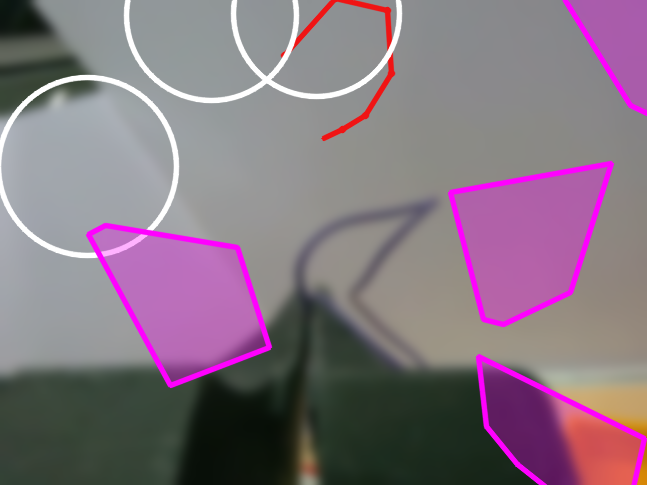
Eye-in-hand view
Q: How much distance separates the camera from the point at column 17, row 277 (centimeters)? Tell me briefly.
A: Approximately 67.5cm.
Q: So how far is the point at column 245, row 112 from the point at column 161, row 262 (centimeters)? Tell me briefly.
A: Roughly 37.8cm.
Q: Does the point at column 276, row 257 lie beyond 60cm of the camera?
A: yes
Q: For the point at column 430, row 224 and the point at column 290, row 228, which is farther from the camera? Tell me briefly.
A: Looks like the point at column 290, row 228.
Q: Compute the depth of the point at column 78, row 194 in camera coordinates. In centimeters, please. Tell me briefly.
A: Roughly 78.5cm.
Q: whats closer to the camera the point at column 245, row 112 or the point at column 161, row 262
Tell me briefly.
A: That would be the point at column 245, row 112.
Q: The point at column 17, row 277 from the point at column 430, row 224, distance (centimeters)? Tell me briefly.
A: Around 71.9cm.
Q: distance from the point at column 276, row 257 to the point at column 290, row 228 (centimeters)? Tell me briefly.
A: Looks like 10.0cm.
